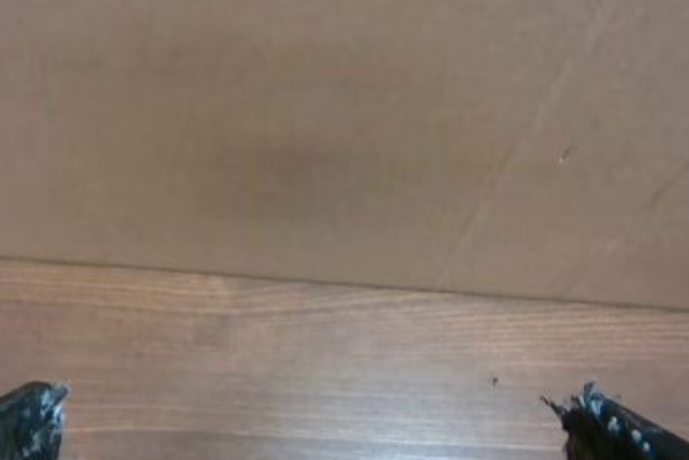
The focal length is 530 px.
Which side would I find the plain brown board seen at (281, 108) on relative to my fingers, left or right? left
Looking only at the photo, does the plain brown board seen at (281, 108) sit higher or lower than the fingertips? higher
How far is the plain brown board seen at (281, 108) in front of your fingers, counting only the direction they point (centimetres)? 31.1
